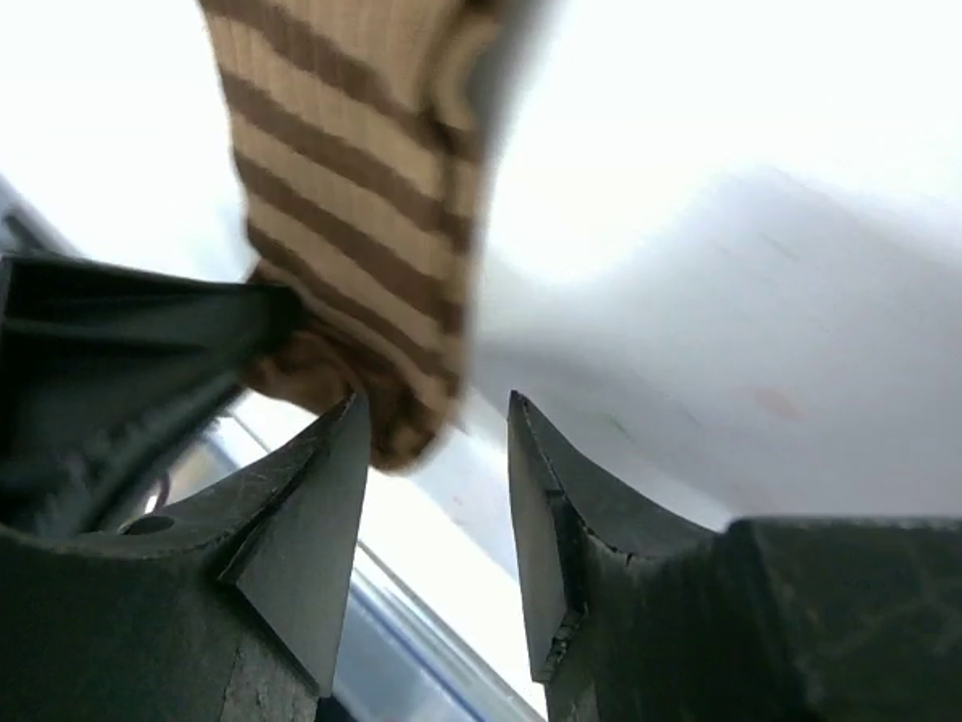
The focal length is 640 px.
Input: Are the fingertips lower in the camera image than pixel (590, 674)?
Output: no
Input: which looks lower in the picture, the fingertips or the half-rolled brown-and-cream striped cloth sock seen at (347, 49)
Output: the fingertips
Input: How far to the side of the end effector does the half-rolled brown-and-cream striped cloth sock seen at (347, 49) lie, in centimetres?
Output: left: 1.6 centimetres
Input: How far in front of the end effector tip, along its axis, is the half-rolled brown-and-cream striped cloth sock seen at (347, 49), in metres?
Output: 0.036 metres
